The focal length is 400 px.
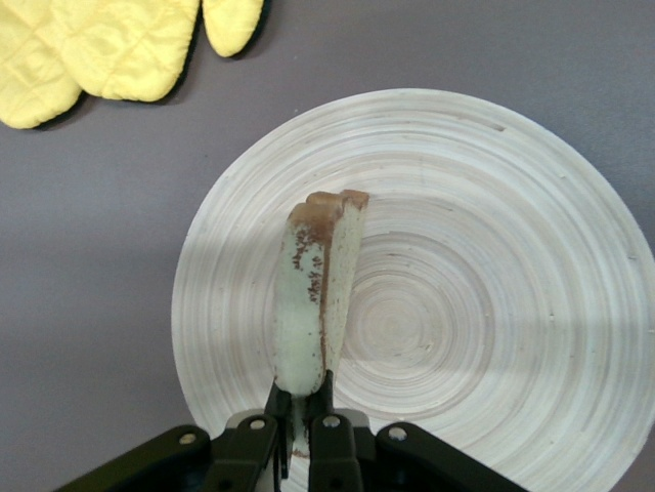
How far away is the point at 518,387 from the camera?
0.838 ft

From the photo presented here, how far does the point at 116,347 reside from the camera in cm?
32.8

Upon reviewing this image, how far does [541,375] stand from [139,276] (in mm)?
302

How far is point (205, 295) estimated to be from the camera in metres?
0.278

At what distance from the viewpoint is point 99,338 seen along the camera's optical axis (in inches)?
13.00

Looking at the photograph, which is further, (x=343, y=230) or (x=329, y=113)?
(x=329, y=113)

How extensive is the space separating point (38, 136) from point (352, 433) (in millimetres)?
355

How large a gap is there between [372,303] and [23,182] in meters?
0.307

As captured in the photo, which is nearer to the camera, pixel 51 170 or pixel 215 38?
pixel 215 38

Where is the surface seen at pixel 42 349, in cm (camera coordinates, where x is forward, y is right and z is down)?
(34.2, -25.0, 8.8)

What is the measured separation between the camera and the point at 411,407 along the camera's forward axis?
0.275 meters

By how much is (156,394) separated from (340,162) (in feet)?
0.791

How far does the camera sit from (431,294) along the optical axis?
0.266m

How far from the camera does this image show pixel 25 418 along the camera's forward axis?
1.153 feet

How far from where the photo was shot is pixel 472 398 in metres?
0.265

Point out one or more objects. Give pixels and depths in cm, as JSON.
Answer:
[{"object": "plate", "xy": [491, 267], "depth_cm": 25.3}, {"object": "toast", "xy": [312, 297], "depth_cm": 13.1}]

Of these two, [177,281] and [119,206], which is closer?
[177,281]

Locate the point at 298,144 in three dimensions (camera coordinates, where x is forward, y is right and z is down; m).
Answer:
(0.256, -0.020, -0.067)
